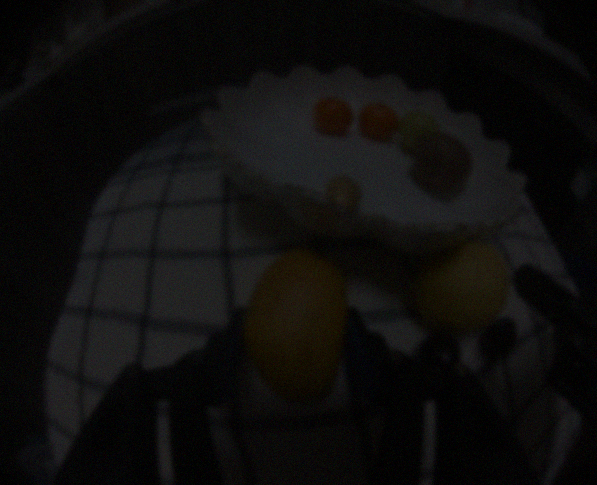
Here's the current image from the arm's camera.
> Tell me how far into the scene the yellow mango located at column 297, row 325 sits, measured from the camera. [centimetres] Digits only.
8.8
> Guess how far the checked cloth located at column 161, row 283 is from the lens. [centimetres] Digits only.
13.6
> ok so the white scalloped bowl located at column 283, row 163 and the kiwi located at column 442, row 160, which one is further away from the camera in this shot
white scalloped bowl
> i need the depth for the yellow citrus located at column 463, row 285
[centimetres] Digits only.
8.8
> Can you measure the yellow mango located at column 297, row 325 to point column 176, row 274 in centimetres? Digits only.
9.7
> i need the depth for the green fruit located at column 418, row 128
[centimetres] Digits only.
17.9
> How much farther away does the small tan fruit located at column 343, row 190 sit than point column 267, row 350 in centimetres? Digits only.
6.1
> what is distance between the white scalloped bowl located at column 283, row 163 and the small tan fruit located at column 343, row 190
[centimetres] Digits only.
7.5
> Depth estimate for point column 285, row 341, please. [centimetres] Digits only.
8.6
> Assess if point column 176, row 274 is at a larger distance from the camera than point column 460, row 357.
Yes
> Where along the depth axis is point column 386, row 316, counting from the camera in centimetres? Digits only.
12.6
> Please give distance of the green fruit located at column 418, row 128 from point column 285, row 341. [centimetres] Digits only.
22.2
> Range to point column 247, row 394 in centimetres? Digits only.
10.1
